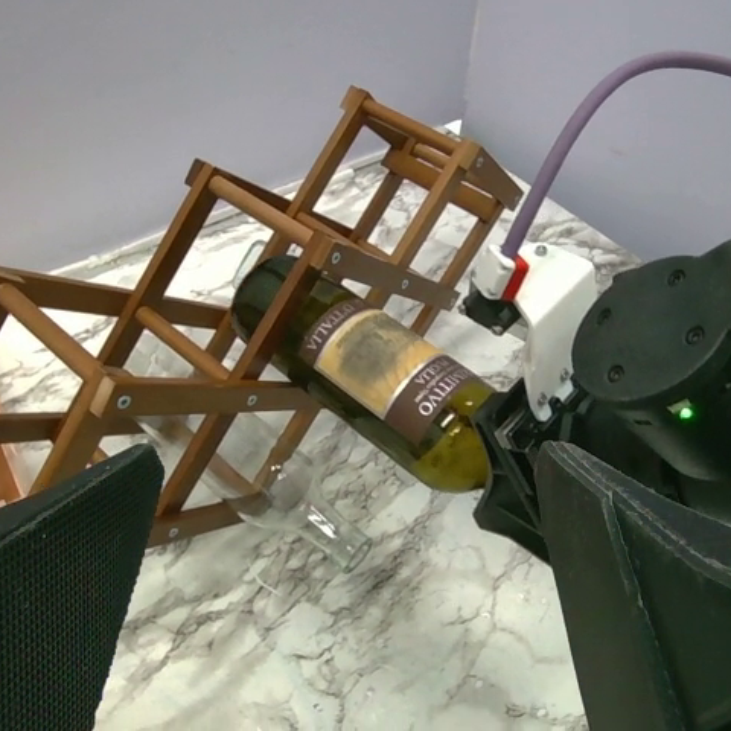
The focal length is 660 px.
Quick check: is the reddish-brown lattice rack at (331, 258) to the right of the end effector? (yes/no) No
In the image, to move the reddish-brown lattice rack at (331, 258) to the bottle at (379, 376), is the direction down or up? down
